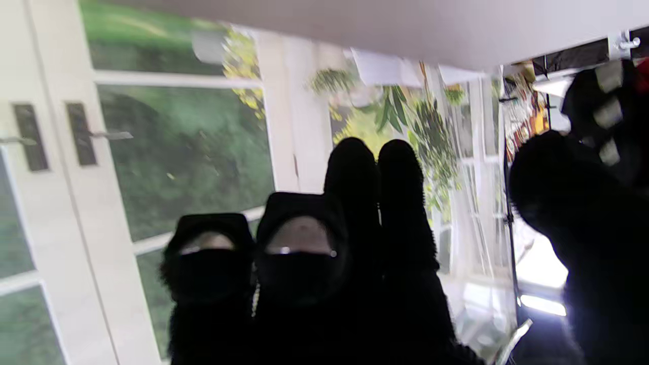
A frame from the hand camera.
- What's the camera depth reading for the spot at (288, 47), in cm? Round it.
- Its depth is about 47 centimeters.
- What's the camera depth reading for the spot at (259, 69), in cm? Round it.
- Its depth is about 44 centimeters.
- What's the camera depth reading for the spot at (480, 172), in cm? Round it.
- Its depth is about 107 centimeters.
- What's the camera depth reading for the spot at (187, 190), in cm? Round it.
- Its depth is about 38 centimeters.
